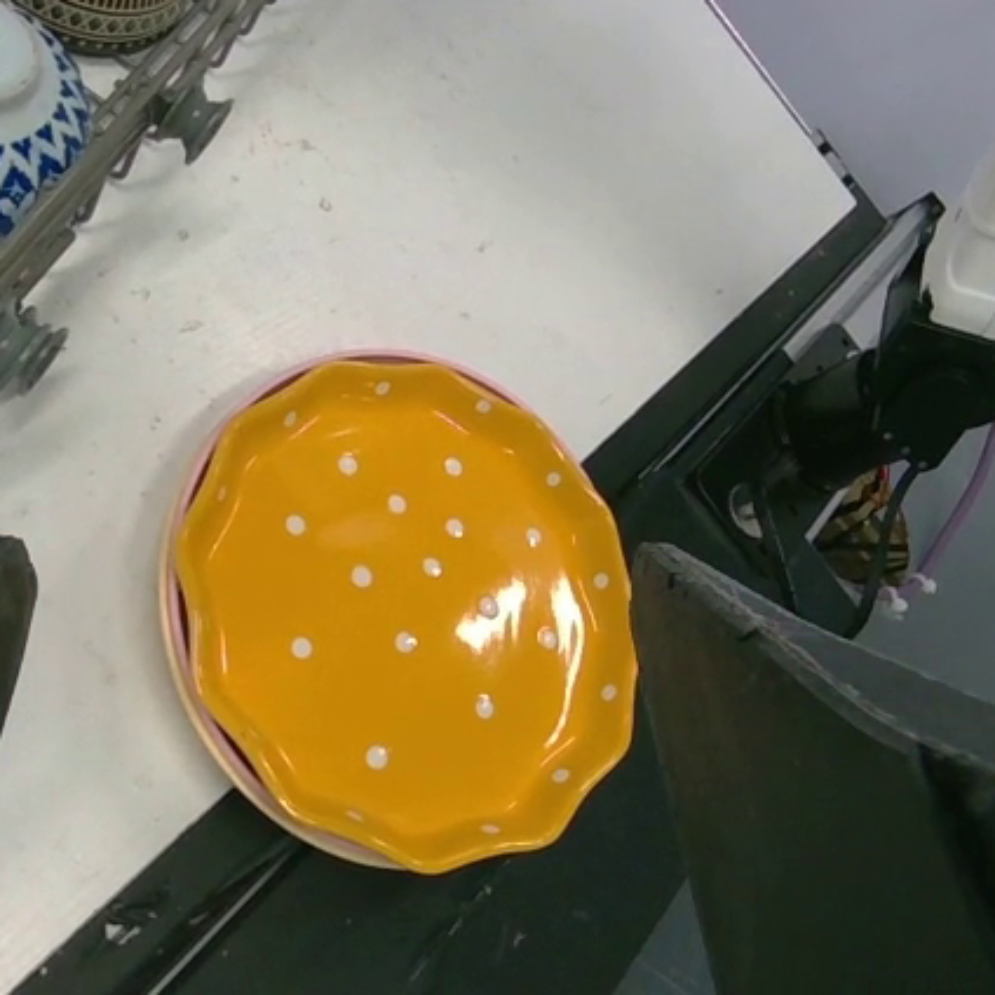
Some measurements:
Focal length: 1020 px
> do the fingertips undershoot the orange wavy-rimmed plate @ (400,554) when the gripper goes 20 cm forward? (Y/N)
N.
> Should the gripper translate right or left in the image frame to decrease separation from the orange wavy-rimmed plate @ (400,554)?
Right.
